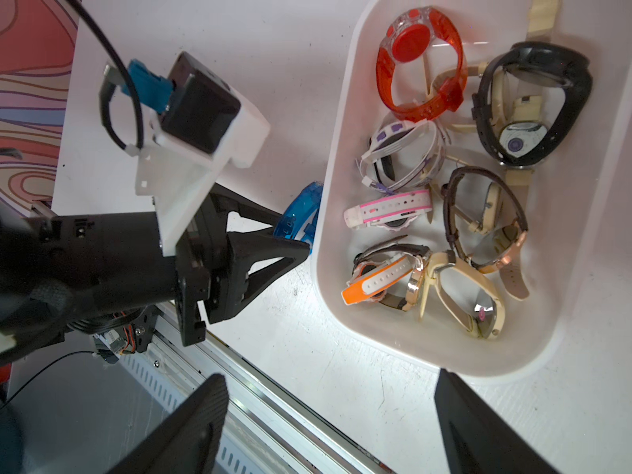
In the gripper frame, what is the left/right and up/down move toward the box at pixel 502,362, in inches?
Go 4.2 in to the right and 2.2 in down.

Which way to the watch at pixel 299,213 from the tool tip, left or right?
I'm going with left.

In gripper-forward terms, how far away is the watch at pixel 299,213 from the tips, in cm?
That'd be 14.9 cm.

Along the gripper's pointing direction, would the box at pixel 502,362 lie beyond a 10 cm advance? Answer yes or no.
no

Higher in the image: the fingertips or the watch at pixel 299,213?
The watch at pixel 299,213 is higher in the image.

